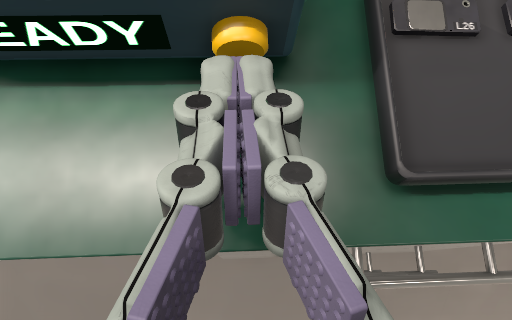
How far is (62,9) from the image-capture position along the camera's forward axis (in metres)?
0.143

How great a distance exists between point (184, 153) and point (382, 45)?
0.104 metres

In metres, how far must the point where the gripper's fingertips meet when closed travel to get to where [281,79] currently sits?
0.050

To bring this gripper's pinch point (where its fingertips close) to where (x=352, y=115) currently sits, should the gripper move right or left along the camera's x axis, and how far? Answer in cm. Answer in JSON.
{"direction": "right", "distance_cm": 4.8}

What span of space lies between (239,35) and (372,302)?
4.17 inches

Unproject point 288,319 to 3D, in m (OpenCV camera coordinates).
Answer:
(0.070, 0.342, 0.871)

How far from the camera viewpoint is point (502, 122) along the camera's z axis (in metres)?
0.177

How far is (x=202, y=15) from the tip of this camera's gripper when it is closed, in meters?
0.039

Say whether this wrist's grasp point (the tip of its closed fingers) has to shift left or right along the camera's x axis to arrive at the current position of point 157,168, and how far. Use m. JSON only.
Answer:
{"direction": "left", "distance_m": 0.035}

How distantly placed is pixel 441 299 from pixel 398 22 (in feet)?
2.863

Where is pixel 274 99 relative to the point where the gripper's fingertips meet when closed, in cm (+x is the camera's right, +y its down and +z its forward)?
(1.1, 0.0, -1.9)

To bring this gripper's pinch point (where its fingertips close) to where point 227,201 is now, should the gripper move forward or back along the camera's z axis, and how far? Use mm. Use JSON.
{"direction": "back", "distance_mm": 33}

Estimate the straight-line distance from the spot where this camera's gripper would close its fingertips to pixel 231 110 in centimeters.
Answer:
2.2

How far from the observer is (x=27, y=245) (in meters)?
0.159

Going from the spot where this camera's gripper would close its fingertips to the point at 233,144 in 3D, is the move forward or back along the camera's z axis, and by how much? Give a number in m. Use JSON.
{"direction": "back", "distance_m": 0.033}

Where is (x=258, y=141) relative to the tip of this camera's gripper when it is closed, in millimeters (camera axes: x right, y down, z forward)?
(7, 13, -28)

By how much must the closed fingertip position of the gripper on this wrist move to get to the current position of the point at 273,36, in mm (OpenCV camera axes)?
(13, -32, 26)

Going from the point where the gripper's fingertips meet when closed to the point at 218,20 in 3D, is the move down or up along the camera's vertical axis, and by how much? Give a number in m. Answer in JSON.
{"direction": "up", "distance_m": 0.034}

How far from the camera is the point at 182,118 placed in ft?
0.377

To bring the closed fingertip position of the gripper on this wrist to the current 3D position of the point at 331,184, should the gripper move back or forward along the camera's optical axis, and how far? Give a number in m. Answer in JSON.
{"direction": "forward", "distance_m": 0.031}
